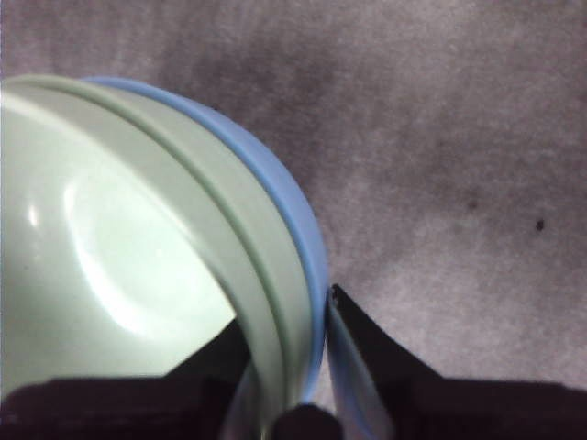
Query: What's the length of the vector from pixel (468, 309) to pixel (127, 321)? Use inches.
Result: approx 5.1 in
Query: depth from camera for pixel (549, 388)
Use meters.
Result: 0.058 m.
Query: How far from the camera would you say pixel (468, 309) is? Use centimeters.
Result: 16.0 cm or so.
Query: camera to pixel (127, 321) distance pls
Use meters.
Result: It's about 0.158 m away.
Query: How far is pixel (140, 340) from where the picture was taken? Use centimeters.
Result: The depth is 15.7 cm.
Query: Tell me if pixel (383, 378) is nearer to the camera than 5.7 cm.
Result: No
